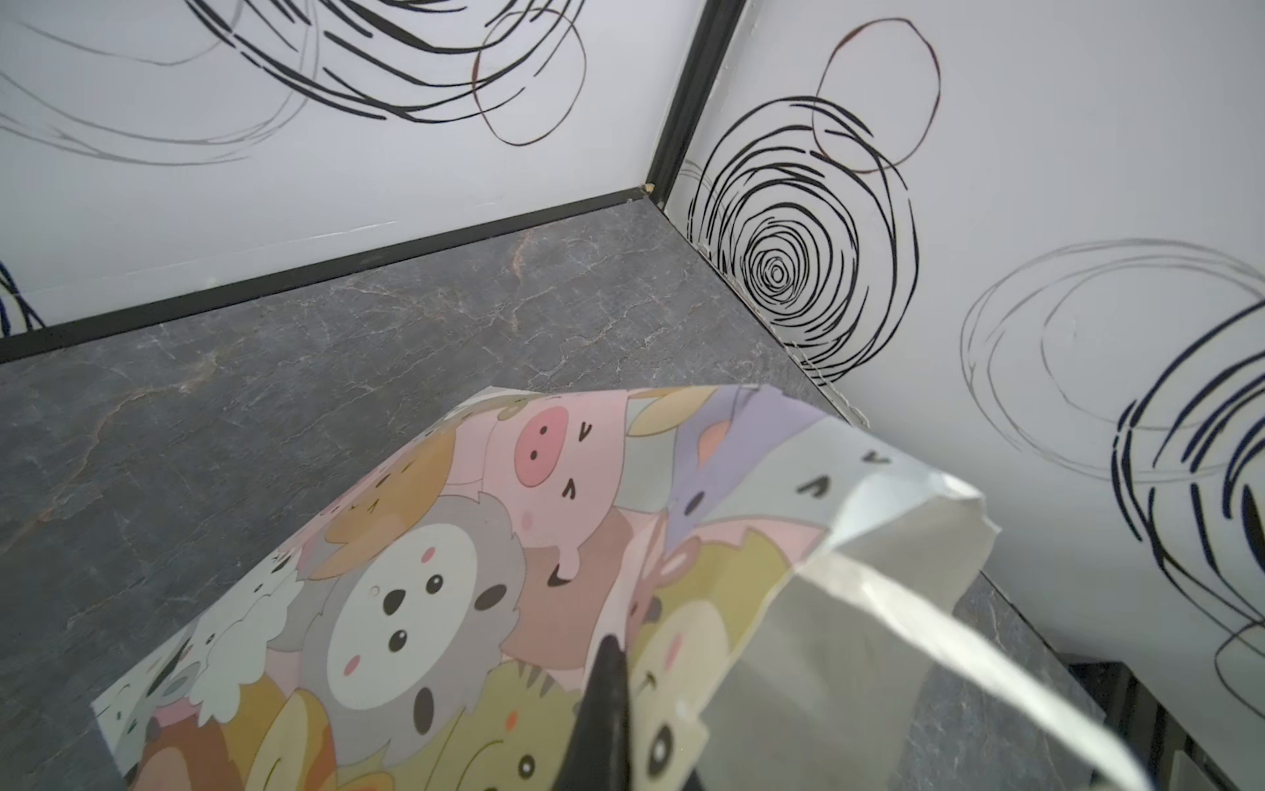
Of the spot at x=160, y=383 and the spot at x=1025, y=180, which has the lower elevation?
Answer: The spot at x=160, y=383.
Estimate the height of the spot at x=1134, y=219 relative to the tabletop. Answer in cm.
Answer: 25.3 cm.
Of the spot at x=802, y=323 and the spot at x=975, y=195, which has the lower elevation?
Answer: The spot at x=802, y=323.
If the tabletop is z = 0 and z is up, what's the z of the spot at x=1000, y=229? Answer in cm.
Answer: 19.9 cm.
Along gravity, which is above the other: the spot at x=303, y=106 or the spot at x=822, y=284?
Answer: The spot at x=303, y=106.
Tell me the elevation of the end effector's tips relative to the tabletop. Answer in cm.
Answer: 24.1 cm.
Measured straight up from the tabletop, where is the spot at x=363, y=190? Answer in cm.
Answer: 4.1 cm.
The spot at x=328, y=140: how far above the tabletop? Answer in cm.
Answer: 8.6 cm.
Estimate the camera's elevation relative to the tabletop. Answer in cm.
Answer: 34.4 cm.
